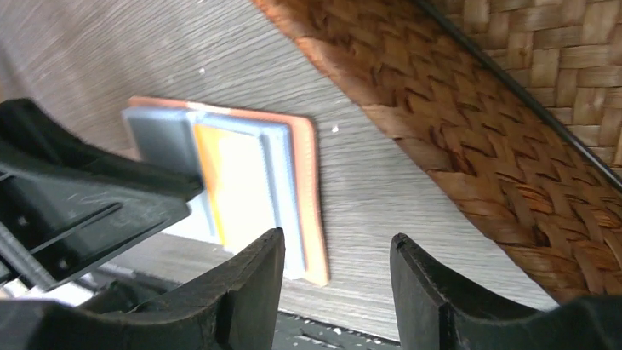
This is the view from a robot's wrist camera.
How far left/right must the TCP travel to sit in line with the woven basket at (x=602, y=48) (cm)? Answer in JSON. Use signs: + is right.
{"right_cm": 7.9}

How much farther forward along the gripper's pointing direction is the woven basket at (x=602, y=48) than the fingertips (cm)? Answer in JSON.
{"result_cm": 2.0}

